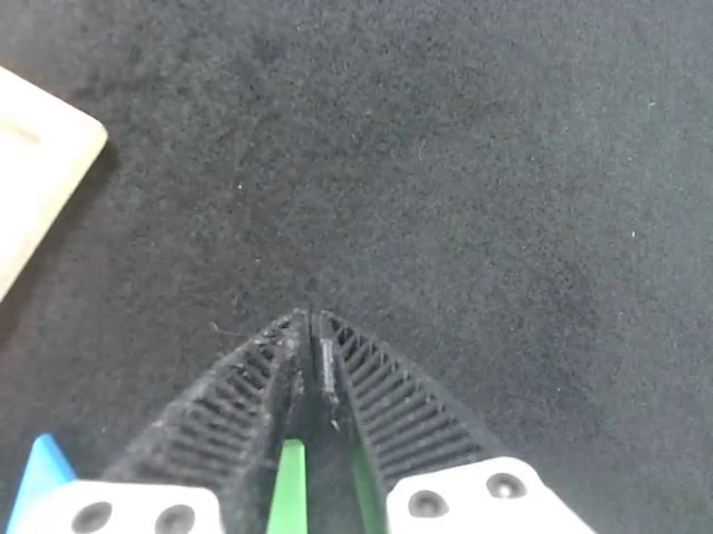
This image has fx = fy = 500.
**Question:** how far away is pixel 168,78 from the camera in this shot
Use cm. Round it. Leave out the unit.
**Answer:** 14

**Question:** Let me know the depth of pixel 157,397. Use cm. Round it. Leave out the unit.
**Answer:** 13

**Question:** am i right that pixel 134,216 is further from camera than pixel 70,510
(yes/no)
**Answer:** Yes

